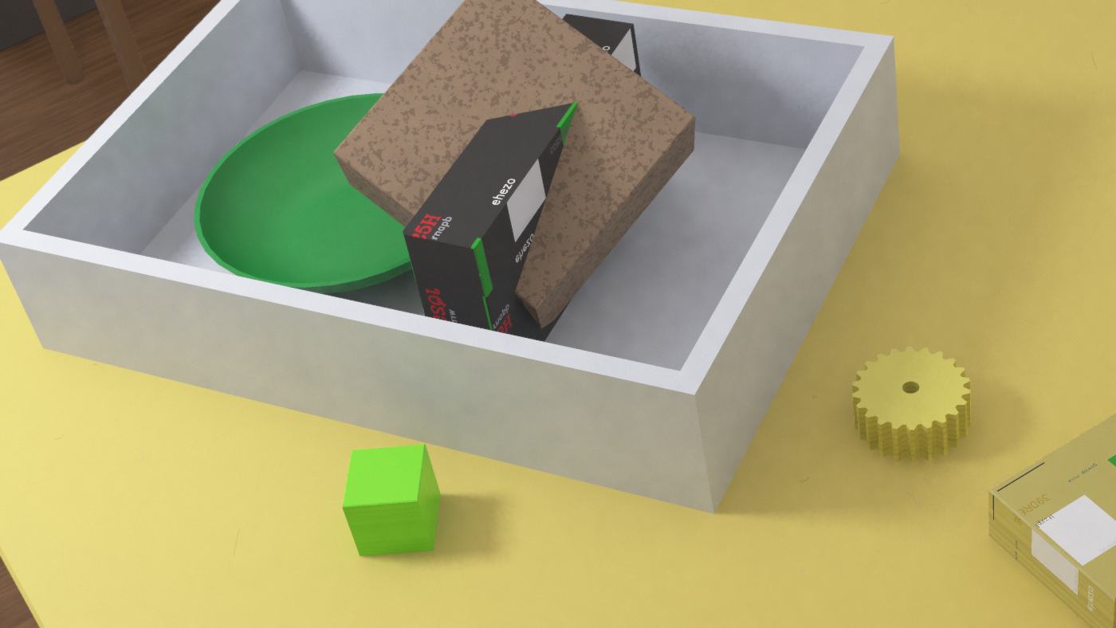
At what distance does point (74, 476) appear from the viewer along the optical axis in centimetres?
92.0

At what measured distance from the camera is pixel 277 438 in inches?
36.07

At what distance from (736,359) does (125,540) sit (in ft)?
0.975

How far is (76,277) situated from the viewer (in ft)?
3.064

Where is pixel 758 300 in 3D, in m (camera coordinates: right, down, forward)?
(0.088, -0.006, 0.837)

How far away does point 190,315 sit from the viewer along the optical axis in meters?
0.912

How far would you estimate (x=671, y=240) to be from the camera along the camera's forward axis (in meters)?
0.972

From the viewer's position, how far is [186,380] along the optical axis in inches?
37.55

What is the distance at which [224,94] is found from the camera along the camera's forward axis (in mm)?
1077

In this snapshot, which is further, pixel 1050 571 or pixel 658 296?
pixel 658 296

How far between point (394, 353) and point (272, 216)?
20.1cm

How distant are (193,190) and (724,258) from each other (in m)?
0.312

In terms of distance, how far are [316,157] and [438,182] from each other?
6.71 inches

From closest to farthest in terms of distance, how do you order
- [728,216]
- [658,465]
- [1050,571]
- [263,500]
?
[1050,571] → [658,465] → [263,500] → [728,216]

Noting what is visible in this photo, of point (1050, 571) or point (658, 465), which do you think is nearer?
point (1050, 571)

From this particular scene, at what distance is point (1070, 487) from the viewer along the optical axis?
776 millimetres

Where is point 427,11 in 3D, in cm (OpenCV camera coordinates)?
(-7.3, -16.9, 106.2)
